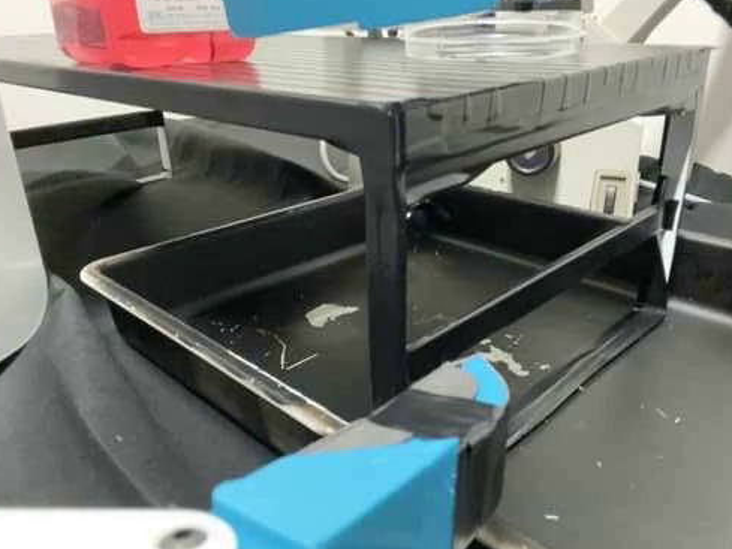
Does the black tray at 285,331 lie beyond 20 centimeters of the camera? yes
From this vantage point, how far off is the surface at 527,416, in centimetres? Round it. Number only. 30
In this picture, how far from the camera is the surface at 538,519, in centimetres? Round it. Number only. 25
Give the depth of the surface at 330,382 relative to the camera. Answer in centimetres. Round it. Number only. 34
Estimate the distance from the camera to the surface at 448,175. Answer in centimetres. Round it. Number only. 20
